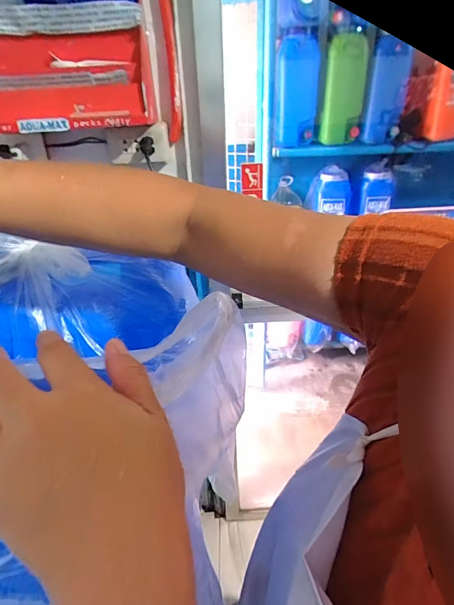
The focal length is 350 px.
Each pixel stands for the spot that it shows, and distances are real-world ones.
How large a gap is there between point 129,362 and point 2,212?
160 mm

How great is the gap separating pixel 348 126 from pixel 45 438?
1.816m

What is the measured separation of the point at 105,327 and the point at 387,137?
1758mm

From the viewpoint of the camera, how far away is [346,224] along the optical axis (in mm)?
260

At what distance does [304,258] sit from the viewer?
263 mm

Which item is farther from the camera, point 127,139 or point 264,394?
point 264,394

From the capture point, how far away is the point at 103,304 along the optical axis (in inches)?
16.86

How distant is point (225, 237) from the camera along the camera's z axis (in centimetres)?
30.4

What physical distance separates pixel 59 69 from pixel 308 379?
1919mm

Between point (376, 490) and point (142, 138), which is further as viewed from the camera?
point (142, 138)

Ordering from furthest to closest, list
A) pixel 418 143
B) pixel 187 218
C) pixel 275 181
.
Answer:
pixel 275 181 → pixel 418 143 → pixel 187 218

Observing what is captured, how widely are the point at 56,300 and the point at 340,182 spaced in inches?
63.07

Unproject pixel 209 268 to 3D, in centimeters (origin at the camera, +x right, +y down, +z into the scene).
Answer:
(-1.6, -3.1, 32.0)

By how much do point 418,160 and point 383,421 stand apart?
2034 mm

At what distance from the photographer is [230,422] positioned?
242mm

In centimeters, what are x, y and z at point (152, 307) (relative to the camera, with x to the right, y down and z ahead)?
(-9.2, 0.6, 43.8)

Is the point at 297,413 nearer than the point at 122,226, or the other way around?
the point at 122,226

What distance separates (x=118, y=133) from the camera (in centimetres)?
71.9

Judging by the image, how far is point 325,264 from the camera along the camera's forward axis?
256 millimetres

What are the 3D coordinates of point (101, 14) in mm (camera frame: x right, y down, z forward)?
(-223, -513, 629)

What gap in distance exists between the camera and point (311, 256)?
0.855 feet

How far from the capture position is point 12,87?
605 mm

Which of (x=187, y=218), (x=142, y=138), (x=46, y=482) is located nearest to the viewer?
(x=46, y=482)
